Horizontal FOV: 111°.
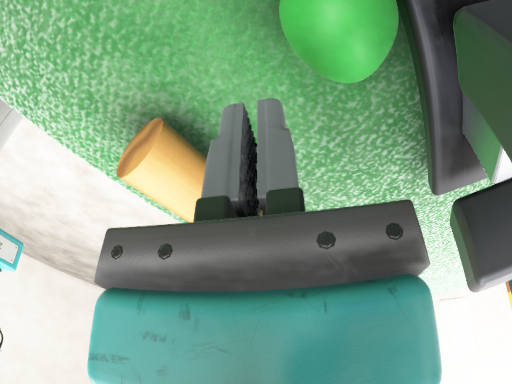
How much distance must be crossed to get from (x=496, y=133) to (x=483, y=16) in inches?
1.71

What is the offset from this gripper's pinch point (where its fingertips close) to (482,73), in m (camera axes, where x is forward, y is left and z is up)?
(-0.065, -0.079, 0.012)

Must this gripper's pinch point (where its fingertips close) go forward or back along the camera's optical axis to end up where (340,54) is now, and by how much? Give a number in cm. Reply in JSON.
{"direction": "back", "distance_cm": 3.5}

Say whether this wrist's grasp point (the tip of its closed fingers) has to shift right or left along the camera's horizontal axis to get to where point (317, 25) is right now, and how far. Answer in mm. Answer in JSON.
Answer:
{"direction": "right", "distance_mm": 23}

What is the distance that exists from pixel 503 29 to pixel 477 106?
3.8 centimetres

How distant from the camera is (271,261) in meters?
0.062

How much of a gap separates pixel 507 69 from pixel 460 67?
37mm

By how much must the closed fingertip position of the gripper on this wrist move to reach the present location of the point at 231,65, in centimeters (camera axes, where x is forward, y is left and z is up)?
(2.9, 1.7, 5.1)

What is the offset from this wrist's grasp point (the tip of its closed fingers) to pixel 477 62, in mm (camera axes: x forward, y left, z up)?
(-65, -77, 16)

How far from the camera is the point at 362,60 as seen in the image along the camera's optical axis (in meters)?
0.094

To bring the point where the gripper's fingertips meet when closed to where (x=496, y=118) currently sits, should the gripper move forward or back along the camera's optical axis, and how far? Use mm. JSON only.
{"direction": "back", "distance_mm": 63}

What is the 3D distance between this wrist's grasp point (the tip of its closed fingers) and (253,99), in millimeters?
62

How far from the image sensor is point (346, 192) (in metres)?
0.271

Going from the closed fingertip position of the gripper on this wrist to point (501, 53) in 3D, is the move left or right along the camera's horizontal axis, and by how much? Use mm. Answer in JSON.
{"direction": "right", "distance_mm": 73}

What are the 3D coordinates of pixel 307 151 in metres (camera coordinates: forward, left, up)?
(0.222, -0.044, 0.035)

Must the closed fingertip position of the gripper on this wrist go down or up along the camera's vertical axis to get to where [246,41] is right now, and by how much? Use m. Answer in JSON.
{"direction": "up", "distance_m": 0.061}

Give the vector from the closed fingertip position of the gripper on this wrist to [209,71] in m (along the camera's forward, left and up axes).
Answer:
(0.032, 0.032, 0.049)

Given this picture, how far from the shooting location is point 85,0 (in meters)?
0.108

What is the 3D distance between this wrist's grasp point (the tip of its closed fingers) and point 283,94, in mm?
63

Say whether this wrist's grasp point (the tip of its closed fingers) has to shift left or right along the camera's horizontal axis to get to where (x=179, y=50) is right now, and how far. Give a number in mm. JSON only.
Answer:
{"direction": "left", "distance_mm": 49}
